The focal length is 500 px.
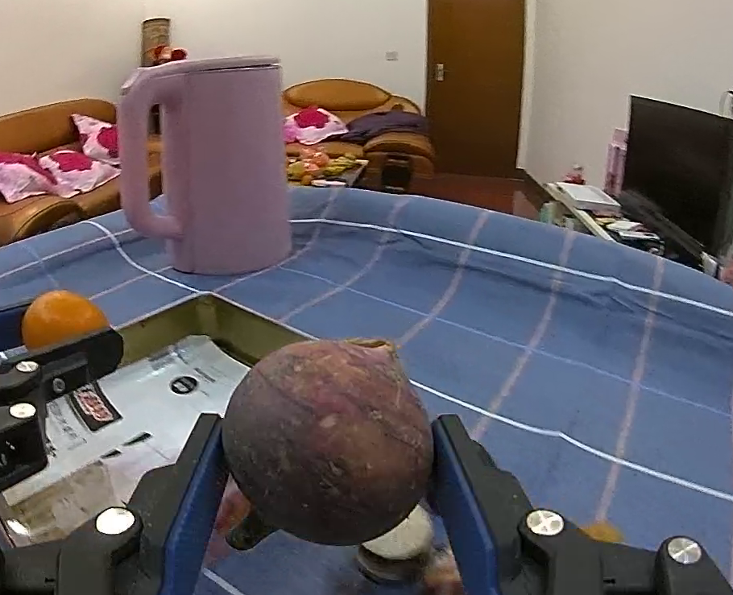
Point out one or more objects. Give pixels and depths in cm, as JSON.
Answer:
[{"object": "purple fruit", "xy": [330, 456], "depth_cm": 9.1}]

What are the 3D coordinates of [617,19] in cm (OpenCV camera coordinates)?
(140.5, -150.1, 214.3)

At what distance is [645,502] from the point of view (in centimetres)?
22.8

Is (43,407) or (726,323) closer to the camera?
(43,407)

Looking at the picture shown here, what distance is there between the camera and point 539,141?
12.606 feet

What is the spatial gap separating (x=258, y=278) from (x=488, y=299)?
0.705 feet

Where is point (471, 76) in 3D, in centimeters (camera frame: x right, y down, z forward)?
(95.0, -192.5, 398.1)

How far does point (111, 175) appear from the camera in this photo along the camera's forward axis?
8.069 ft

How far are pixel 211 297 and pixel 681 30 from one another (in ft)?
7.200

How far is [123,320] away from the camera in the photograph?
0.385 metres

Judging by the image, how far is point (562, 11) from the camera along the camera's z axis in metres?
2.987

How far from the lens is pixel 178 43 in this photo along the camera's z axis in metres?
3.902

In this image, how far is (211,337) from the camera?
355 mm

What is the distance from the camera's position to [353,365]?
0.346ft

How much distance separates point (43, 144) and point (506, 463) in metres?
3.110

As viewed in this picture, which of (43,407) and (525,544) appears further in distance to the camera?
(43,407)

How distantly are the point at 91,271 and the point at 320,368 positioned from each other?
447 millimetres

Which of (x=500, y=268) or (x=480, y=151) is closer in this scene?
(x=500, y=268)
